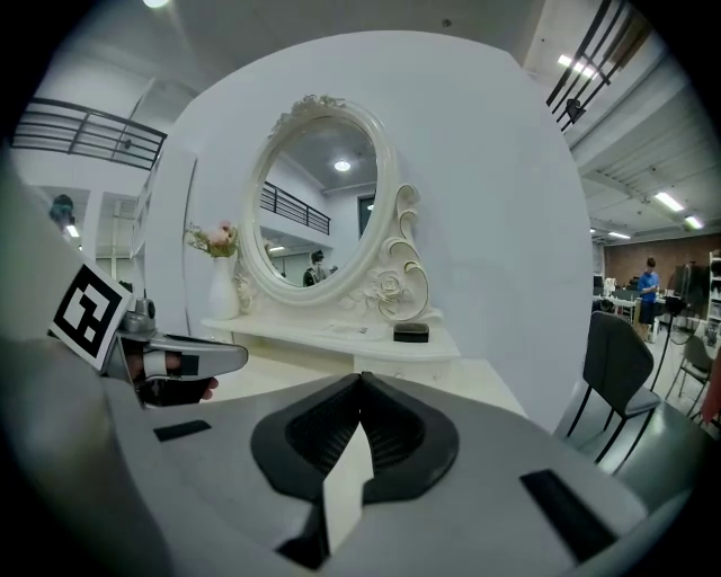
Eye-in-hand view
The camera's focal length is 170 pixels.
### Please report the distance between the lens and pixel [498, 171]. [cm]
32.8 centimeters

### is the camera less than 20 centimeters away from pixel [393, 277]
no

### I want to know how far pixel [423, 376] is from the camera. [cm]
25.5 centimeters

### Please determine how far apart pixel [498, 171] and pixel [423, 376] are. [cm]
53.3 centimeters

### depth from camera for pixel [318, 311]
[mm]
441 millimeters

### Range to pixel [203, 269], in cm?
67.6 centimeters

